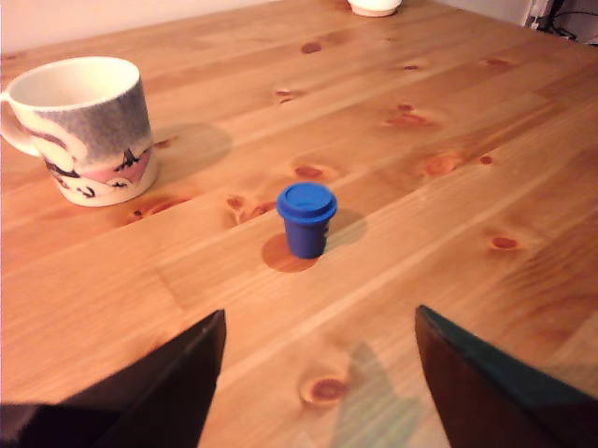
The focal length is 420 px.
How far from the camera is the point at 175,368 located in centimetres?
9.3

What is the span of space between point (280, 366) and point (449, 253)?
0.134 metres

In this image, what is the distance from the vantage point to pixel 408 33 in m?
0.600

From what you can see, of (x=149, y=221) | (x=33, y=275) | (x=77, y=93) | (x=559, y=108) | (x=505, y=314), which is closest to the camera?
(x=505, y=314)

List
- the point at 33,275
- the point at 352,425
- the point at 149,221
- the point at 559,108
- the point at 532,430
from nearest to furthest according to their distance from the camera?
the point at 532,430
the point at 352,425
the point at 33,275
the point at 149,221
the point at 559,108

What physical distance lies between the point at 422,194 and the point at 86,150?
237 millimetres

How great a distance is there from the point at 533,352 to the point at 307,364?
0.387 ft

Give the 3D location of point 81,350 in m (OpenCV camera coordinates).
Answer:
(-0.115, 0.064, 0.221)

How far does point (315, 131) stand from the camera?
0.393 m

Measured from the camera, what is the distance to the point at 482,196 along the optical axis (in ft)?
1.050

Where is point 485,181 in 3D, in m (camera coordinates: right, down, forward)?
(0.145, -0.037, 0.334)

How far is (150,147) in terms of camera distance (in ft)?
1.041

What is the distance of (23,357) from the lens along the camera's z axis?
0.218 m

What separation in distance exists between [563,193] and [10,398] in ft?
1.230

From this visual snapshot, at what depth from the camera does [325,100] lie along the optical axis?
44.2 centimetres

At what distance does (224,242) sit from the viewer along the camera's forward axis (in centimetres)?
28.2

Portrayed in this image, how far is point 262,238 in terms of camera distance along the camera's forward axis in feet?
0.936

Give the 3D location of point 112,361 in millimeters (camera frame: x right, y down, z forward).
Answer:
(-97, 68, 217)

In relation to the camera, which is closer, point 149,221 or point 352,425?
point 352,425

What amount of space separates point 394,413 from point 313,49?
18.69 inches

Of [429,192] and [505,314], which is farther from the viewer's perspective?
[429,192]

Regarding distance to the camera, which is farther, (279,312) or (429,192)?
(429,192)

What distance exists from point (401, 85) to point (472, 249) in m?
0.257
